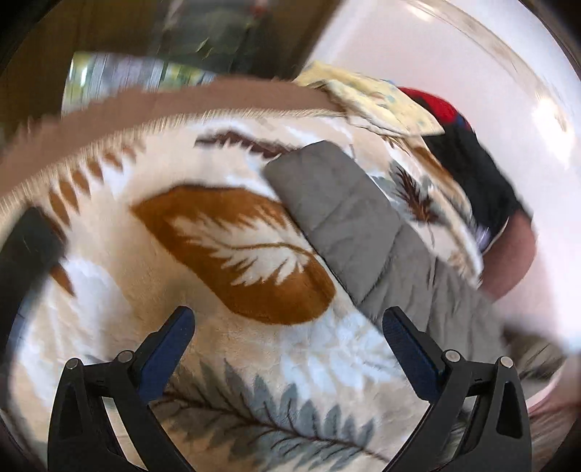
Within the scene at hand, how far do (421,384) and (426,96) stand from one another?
71.1 cm

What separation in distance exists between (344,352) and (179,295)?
126mm

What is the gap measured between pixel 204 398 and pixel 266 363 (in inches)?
1.86

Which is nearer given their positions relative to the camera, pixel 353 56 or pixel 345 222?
pixel 345 222

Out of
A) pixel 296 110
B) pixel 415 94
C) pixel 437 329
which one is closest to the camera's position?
pixel 437 329

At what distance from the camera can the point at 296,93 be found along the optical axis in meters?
0.334

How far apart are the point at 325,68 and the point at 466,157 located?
412mm

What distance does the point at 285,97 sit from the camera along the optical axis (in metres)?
0.313

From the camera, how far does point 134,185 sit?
0.141 meters

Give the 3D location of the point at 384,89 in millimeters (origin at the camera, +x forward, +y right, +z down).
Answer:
(416, 236, -380)

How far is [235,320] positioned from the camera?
0.442 ft

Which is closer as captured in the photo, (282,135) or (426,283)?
(426,283)

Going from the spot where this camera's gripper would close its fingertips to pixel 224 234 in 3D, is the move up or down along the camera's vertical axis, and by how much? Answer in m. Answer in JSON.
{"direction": "up", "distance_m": 0.041}

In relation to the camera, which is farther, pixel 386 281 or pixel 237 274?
pixel 386 281

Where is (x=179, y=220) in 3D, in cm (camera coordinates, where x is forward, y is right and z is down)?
(14.5, -7.8, -1.6)

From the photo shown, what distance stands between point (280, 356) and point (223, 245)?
0.087m

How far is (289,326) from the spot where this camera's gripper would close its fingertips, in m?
0.030

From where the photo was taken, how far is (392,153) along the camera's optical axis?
353 mm

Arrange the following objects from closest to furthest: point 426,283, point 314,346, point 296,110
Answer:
point 314,346
point 426,283
point 296,110

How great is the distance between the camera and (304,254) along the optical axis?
183 mm

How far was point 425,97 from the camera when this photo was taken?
1.483 ft

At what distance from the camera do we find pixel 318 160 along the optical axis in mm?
229

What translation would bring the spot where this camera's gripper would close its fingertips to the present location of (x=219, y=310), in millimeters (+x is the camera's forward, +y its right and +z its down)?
(2, -44, 8)

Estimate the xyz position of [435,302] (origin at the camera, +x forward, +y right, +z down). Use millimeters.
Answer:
(200, 161, 65)

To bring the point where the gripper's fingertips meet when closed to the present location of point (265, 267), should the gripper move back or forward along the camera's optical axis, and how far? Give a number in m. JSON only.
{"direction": "forward", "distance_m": 0.032}

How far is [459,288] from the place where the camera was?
0.223 m

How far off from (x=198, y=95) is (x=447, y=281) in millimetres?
401
